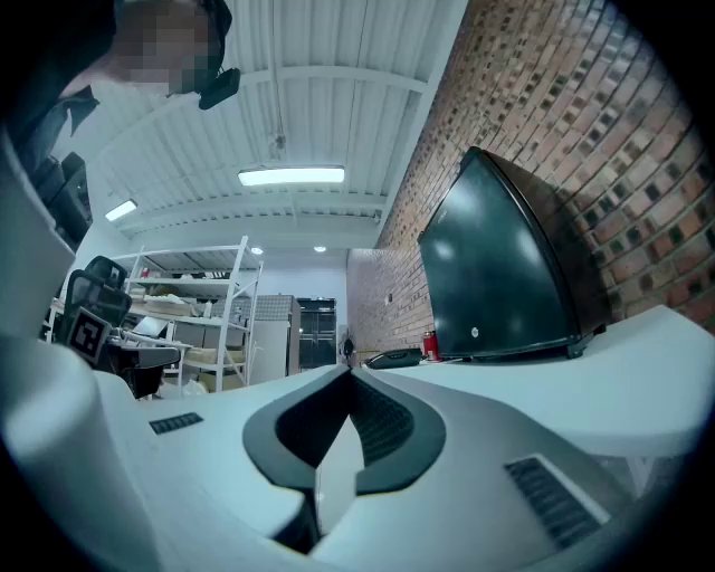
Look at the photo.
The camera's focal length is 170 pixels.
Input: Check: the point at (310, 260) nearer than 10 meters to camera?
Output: Yes.
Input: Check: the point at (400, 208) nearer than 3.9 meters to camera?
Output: Yes.
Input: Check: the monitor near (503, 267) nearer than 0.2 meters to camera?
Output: No.
